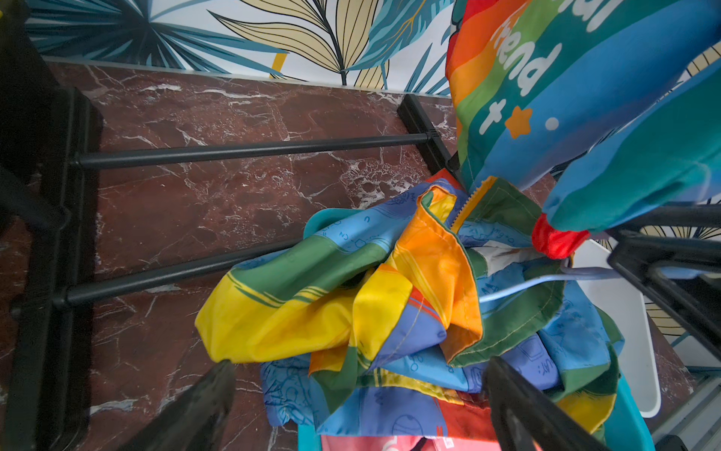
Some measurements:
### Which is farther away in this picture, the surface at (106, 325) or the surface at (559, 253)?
The surface at (106, 325)

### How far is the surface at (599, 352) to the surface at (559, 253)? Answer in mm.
124 mm

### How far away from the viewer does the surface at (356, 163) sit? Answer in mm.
467 mm

